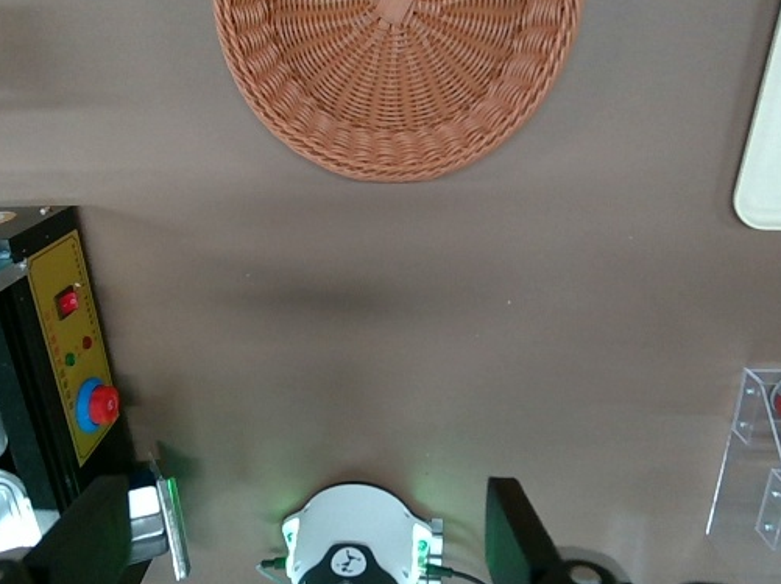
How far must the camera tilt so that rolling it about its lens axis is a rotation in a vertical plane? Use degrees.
Approximately 66 degrees.
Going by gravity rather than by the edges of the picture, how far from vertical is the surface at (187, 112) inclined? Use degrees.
Approximately 90 degrees.
